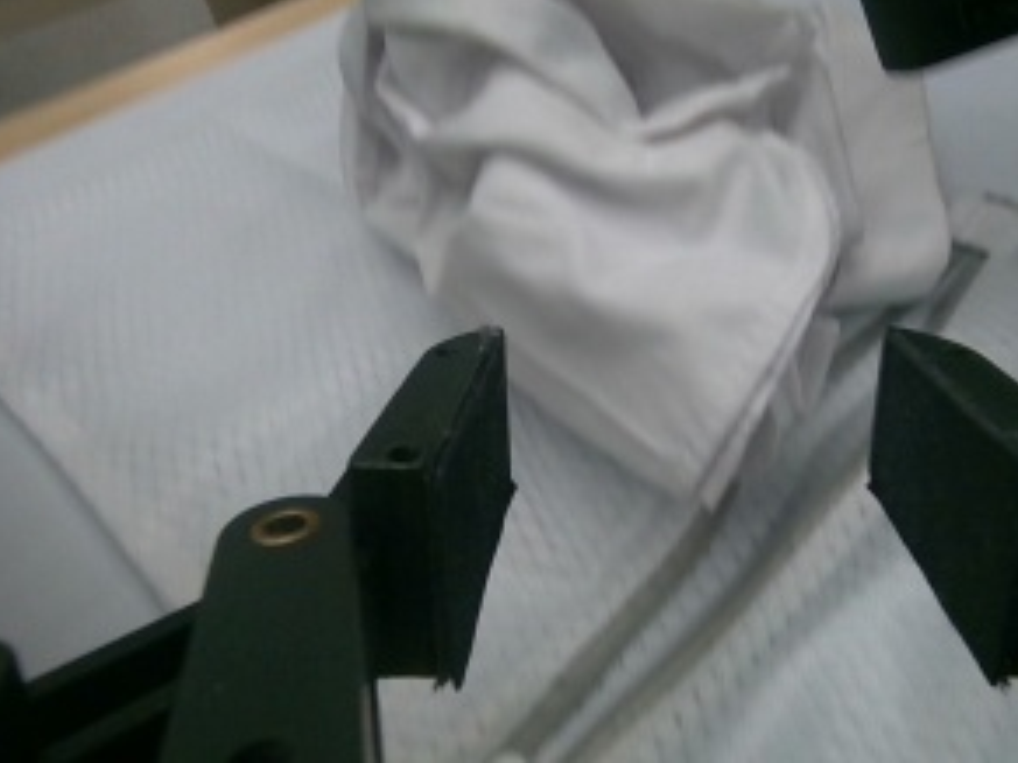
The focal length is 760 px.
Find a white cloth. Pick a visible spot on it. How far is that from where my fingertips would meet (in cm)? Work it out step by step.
Where the fingertips would meet: at (677, 393), depth ~ 11.4 cm
White cloth: at (620, 197), depth ~ 20.5 cm
Forward = object depth - fingertip depth = 20.5 - 11.4 = 9.1 cm
Right of the fingertips ~ -0.7 cm
Down from the fingertips ~ -4.7 cm
Straight-line distance = sqrt(forward**2 + right**2 + down**2) = sqrt(9.1**2 + (-0.7)**2 + (-4.7)**2) = 10.3 cm
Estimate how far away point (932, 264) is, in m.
0.237
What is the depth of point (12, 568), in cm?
20.5
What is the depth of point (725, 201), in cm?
20.5
